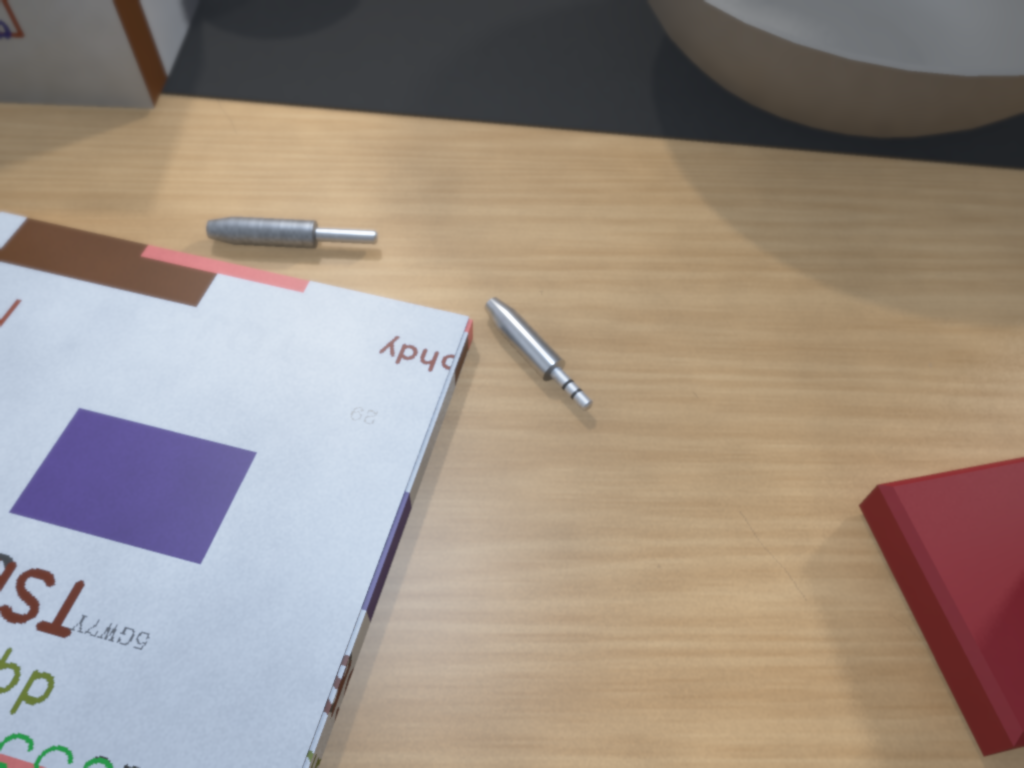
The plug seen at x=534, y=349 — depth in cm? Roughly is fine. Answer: 21 cm
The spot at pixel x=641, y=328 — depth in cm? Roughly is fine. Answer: 22 cm
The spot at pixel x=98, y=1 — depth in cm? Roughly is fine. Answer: 24 cm
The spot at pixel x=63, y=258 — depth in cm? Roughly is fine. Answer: 22 cm
